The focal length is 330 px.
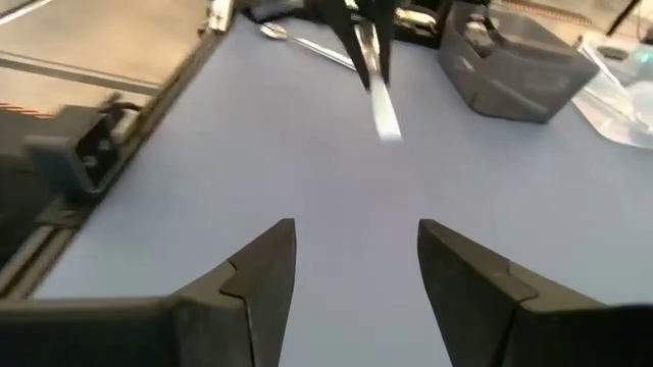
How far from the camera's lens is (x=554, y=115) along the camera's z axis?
0.442 m

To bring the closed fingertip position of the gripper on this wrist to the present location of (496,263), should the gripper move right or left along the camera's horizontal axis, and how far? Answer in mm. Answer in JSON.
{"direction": "right", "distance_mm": 27}

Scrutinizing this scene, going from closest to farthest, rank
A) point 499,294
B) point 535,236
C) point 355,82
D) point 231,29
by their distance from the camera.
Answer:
point 499,294 → point 535,236 → point 355,82 → point 231,29

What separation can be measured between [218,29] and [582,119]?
1.808 feet

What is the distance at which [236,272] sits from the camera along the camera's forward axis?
0.228 ft

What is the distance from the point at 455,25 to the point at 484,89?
5.76 inches

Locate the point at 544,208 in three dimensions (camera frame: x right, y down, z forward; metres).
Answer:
(0.217, 0.024, 0.326)

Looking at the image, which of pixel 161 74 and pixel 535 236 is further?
pixel 161 74

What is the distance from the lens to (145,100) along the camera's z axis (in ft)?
1.100

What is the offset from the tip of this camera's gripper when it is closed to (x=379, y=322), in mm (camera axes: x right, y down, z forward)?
(24, 71, 106)

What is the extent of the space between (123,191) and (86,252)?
56mm

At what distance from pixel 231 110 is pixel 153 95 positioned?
8.0cm

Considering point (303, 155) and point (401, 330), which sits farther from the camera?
point (303, 155)

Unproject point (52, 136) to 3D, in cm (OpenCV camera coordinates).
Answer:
(-16.5, -2.9, 20.0)

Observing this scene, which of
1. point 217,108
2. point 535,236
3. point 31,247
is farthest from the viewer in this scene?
point 217,108

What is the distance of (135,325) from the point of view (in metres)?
0.035

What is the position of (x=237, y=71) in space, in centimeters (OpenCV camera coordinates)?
(-10.9, -14.0, 41.2)

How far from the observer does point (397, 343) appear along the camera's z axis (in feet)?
0.684

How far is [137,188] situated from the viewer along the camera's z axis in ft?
0.852

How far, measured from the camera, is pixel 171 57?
0.408m

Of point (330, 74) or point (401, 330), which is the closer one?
point (401, 330)

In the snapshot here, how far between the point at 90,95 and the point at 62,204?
0.491 ft

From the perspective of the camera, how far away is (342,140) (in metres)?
0.348

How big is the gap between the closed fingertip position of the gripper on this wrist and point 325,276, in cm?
13.3

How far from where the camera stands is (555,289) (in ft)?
0.206

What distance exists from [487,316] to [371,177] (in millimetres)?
245

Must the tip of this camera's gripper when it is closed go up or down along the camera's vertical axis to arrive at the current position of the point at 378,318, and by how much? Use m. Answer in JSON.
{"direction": "down", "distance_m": 0.069}
